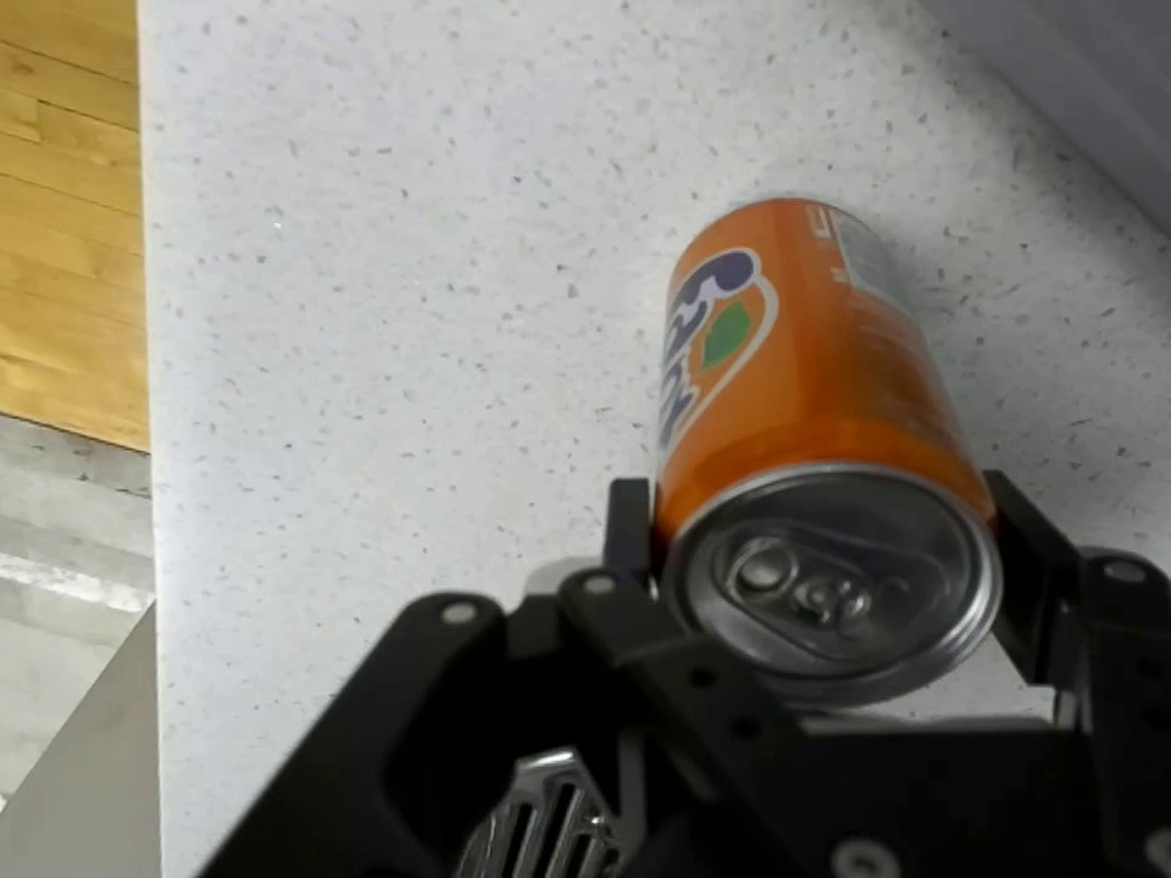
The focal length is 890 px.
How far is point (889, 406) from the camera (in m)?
0.144
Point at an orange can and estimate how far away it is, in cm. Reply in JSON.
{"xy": [822, 520], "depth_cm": 14.2}
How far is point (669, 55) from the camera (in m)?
0.195
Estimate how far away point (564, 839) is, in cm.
29.8
